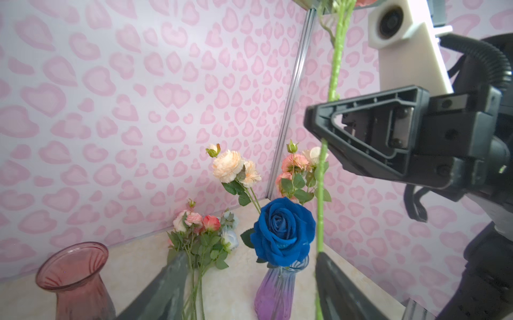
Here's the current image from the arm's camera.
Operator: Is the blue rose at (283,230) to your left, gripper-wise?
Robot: nope
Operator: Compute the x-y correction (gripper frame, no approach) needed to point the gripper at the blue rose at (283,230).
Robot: right by 39 mm, down by 67 mm
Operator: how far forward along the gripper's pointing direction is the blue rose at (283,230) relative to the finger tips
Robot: 84 mm
